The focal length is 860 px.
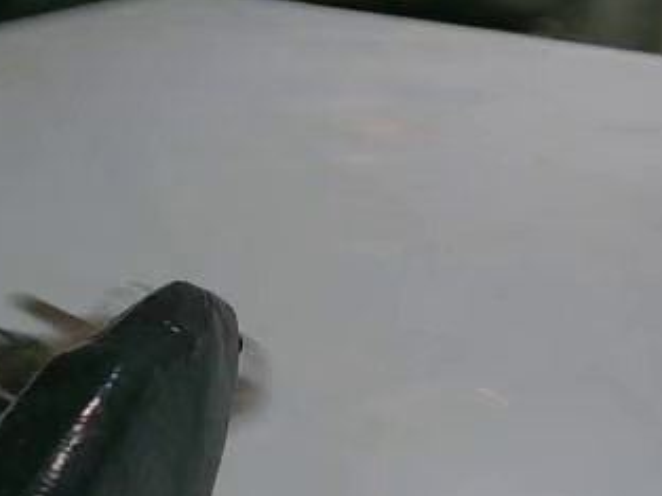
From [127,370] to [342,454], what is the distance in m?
0.17

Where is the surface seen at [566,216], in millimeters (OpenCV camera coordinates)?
(113, -15, 408)

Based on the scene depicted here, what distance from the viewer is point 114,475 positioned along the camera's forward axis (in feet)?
0.23

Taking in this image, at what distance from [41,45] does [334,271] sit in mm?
553

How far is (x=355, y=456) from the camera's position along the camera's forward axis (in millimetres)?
233

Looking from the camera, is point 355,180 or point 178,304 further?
point 355,180

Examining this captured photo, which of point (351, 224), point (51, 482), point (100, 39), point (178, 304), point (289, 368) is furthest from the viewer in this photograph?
point (100, 39)

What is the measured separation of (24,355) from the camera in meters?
0.27

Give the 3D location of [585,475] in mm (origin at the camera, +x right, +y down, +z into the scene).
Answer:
(68, 61, 225)

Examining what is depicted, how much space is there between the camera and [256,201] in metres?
0.41

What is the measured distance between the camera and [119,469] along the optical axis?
0.07 m

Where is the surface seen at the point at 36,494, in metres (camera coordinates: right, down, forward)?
(-0.021, 0.018, 0.064)

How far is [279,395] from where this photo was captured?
0.849ft

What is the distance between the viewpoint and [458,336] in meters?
0.29

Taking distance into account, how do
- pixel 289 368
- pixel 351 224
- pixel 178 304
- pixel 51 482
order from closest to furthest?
pixel 51 482
pixel 178 304
pixel 289 368
pixel 351 224

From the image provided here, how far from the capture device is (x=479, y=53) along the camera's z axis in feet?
2.58

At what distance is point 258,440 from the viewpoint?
23.9 centimetres

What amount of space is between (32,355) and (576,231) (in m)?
0.24

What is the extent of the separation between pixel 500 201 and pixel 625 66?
407 millimetres

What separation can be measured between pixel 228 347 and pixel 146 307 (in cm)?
1.4

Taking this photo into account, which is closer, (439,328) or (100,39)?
(439,328)

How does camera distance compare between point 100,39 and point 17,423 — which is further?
point 100,39

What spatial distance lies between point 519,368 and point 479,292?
5.8cm
